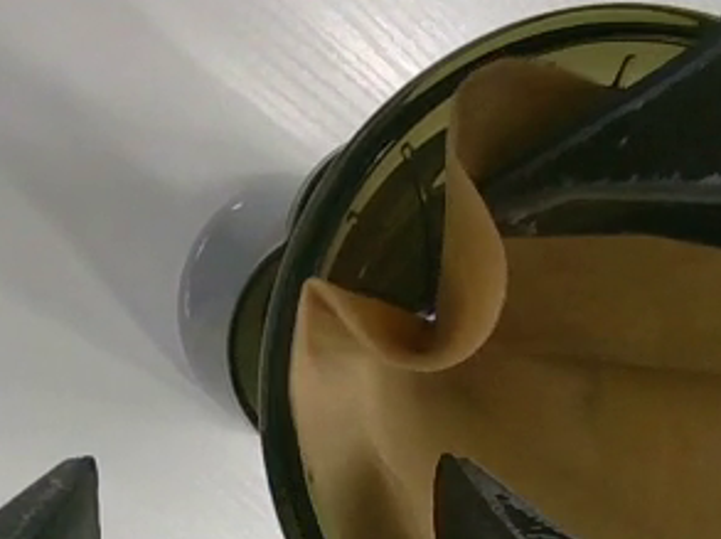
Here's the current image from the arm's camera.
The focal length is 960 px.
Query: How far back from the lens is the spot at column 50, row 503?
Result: About 11.6 cm
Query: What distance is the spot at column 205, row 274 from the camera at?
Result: About 32.0 cm
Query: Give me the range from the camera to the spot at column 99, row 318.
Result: About 31.0 cm
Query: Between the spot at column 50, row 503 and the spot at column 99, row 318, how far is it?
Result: About 20.0 cm
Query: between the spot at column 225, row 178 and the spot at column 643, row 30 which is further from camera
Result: The spot at column 225, row 178
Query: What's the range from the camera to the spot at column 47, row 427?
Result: About 30.5 cm
